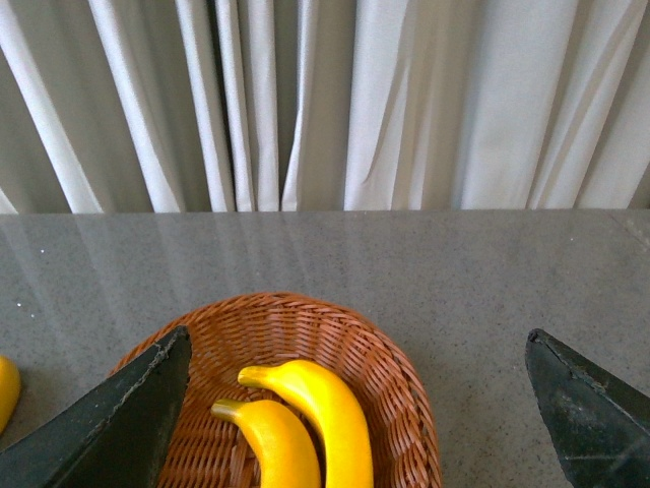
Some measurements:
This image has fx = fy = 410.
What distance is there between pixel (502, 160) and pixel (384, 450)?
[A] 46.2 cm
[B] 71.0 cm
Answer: [A]
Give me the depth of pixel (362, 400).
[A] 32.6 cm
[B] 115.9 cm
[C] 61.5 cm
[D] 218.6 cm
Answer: [A]
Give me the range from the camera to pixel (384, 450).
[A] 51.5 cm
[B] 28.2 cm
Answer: [B]
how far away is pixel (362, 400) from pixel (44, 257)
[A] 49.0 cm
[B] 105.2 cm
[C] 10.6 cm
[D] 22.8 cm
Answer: [A]
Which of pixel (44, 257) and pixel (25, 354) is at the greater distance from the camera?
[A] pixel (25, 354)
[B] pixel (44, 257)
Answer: [B]
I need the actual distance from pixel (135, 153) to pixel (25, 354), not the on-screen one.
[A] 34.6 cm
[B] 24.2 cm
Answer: [A]
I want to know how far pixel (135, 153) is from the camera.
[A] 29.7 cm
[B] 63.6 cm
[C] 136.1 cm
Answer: [B]
